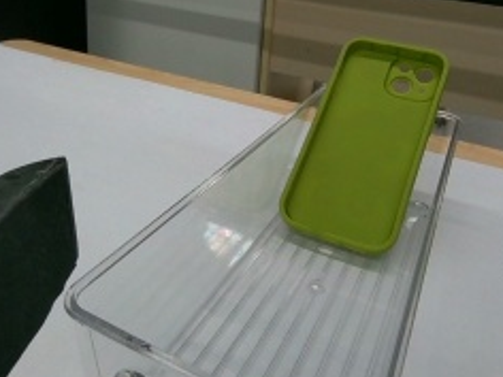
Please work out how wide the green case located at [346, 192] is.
73 millimeters
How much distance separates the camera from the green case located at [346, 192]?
296 millimeters
